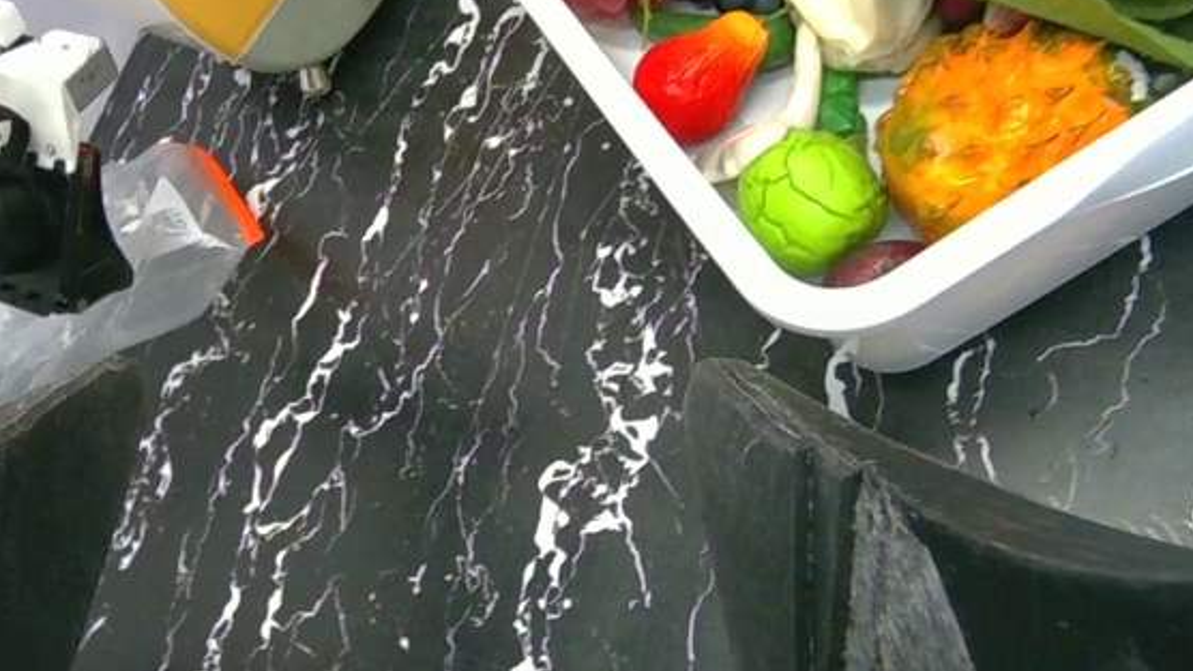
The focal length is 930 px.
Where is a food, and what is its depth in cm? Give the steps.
Pixel: (812, 194)
Edge pixels: (771, 149), (851, 250)
Size in the image = sqrt((851 - 771)^2 + (250 - 149)^2) = 129 px
Actual size: about 6.0 cm
Distance = focal length * actual size / size in the image = 930 * 6.0 / 129 = 43.3 cm
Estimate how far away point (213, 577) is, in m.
0.593
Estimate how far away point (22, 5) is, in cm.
84.5
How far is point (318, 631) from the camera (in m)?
0.539
